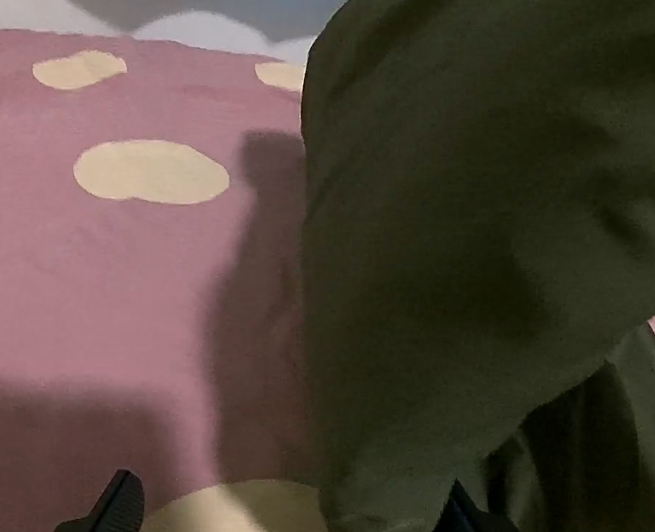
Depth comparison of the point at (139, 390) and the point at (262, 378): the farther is the point at (262, 378).
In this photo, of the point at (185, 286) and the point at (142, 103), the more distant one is the point at (142, 103).
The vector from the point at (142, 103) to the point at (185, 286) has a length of 24 cm.
